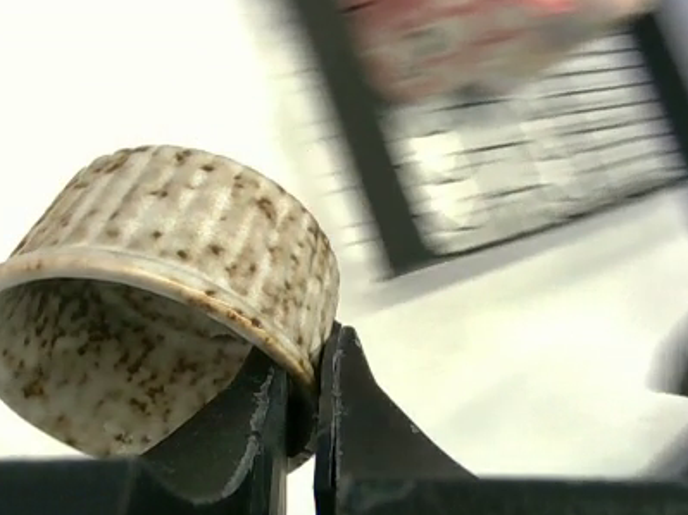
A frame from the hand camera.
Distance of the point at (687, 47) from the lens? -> 70.1 cm
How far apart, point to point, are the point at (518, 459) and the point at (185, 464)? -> 41.7 cm
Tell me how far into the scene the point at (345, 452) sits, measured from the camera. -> 8.3 cm
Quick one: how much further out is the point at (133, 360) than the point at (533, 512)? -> 13.1 cm
